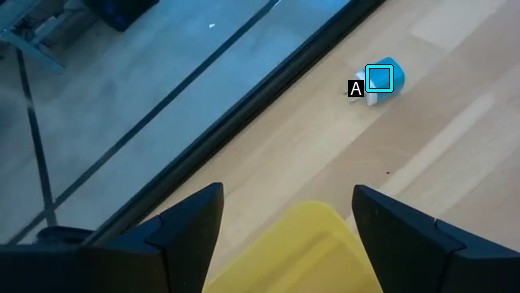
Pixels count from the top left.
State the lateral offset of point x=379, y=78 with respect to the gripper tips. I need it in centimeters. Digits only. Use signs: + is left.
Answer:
-9.3
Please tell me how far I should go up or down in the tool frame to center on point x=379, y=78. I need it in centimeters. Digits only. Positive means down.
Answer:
-3.4
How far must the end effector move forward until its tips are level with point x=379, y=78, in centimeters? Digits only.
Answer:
14.4
